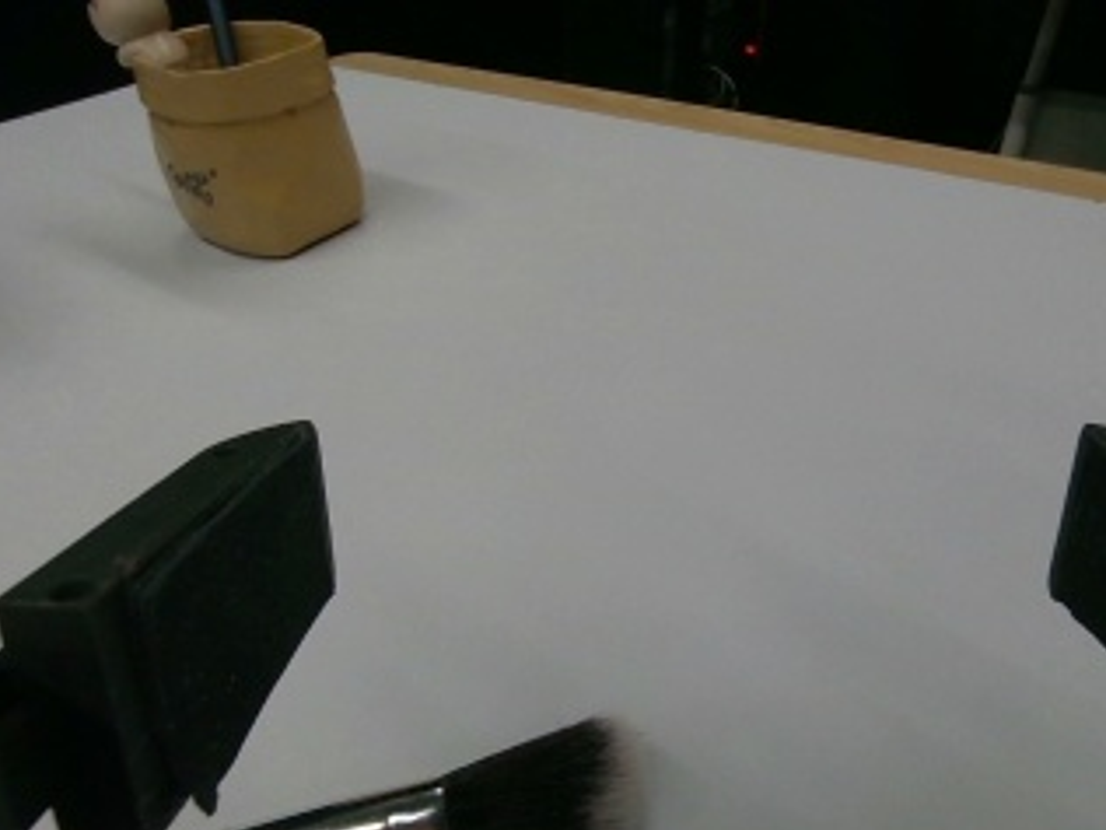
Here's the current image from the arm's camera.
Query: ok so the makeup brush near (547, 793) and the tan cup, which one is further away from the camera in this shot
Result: The tan cup.
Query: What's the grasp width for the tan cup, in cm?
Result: 7.4 centimeters.
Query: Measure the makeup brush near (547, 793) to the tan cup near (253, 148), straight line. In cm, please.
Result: 26.8 centimeters.
